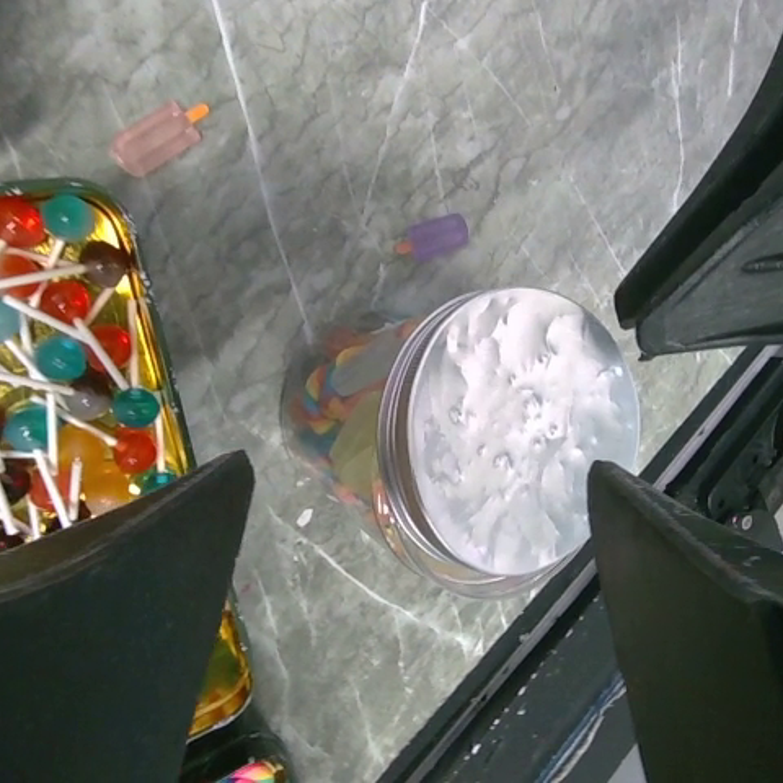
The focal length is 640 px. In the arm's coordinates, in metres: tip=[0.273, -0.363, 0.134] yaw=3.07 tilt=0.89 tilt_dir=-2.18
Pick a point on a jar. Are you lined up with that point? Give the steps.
Jar: pixel (460, 423)
Spot straight below the gripper: (372, 451)
Error right in the image ≈ 0.021 m
Error up in the image ≈ 0.007 m
Image right, in the arm's axes = (cos(yaw), sin(yaw)) = (cos(3.07), sin(3.07)) = (-0.997, 0.072)
Image up, in the arm's axes = (-sin(yaw), cos(yaw)) = (-0.072, -0.997)
Move = error right · image right + error up · image up = 0.021 · (-0.997, 0.072) + 0.007 · (-0.072, -0.997) = (-0.021, -0.005) m
Target = tip + move = (0.273, -0.363) + (-0.021, -0.005) = (0.252, -0.368) m
Length of the move = √((-0.021)² + (-0.005)²) = 0.022 m
Lined up (within 0.02 m)? 0.022 ≥ 0.02, so no
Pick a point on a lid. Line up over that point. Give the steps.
Lid: pixel (521, 392)
Spot straight below the gripper: (372, 451)
Error right in the image ≈ 0.039 m
Error up in the image ≈ 0.015 m
Image right, in the arm's axes = (cos(yaw), sin(yaw)) = (cos(3.07), sin(3.07)) = (-0.997, 0.072)
Image up, in the arm's axes = (-sin(yaw), cos(yaw)) = (-0.072, -0.997)
Move = error right · image right + error up · image up = 0.039 · (-0.997, 0.072) + 0.015 · (-0.072, -0.997) = (-0.040, -0.012) m
Target = tip + move = (0.273, -0.363) + (-0.040, -0.012) = (0.233, -0.375) m
Length of the move = √((-0.040)² + (-0.012)²) = 0.042 m
Lined up to begin with (within 0.02 m)? 0.042 ≥ 0.02, so no
